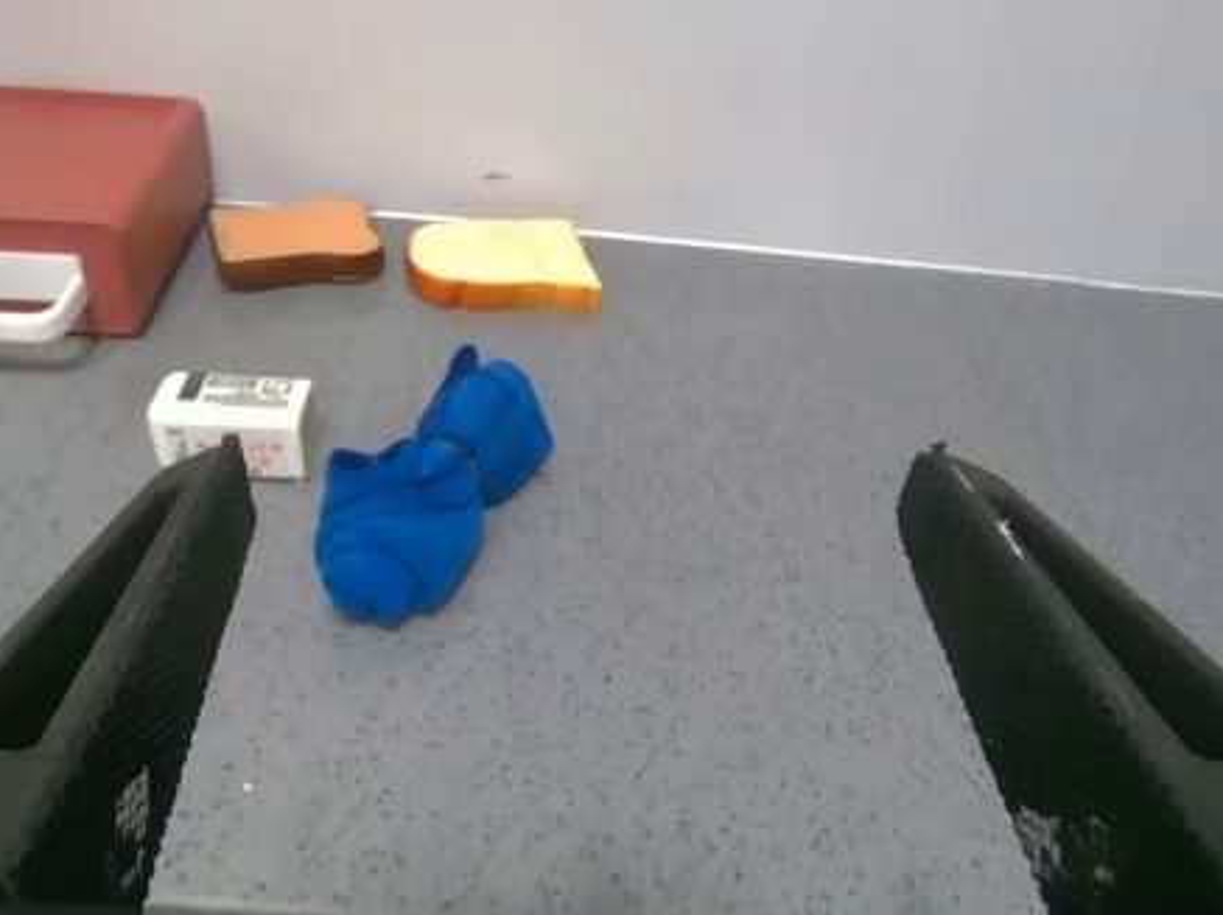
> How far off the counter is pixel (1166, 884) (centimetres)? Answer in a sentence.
Its height is 26.0 cm.
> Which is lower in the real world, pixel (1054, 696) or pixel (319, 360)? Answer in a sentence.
It's pixel (319, 360).
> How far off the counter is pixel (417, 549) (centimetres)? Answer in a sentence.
It's 4.1 cm up.
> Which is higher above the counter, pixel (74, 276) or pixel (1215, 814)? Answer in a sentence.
It's pixel (1215, 814).
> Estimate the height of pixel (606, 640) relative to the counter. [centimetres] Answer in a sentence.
Its height is 0.0 cm.
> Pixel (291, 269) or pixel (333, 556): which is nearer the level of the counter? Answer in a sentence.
It's pixel (291, 269).
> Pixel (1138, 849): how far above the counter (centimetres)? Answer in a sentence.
It's 25.9 cm up.
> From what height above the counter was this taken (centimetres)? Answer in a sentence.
The camera is at 32.7 cm.
